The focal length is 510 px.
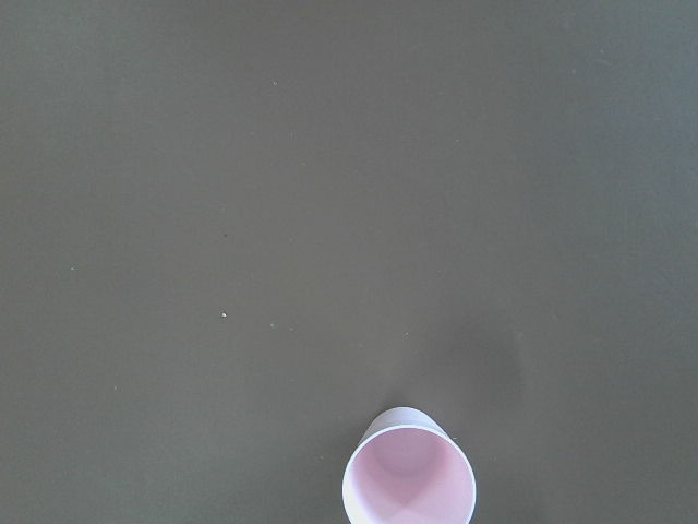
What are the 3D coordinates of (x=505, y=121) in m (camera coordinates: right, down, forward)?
(0.115, -0.105, 0.374)

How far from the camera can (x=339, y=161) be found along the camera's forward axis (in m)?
0.381

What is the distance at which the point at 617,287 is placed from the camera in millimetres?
366

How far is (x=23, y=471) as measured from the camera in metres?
0.391

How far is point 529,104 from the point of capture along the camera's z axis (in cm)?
37.3

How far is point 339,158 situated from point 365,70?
69mm

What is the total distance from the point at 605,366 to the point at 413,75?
25.4 centimetres

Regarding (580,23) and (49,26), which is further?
(49,26)

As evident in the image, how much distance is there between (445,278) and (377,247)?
55 millimetres

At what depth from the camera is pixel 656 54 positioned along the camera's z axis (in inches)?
14.47

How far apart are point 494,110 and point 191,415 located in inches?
12.64

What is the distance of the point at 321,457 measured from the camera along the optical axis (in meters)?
0.377

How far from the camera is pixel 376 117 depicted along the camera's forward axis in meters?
0.380

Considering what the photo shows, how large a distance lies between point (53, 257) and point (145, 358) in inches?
4.23

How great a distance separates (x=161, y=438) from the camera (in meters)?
0.385

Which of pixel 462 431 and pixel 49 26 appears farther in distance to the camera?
pixel 49 26

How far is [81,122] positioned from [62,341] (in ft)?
0.558

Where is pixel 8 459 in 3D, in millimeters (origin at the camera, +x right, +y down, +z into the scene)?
(-266, 151, 392)

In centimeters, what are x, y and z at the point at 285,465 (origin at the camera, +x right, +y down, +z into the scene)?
(-4.8, 15.0, 37.9)

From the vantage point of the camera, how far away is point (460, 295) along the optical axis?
1.223 feet
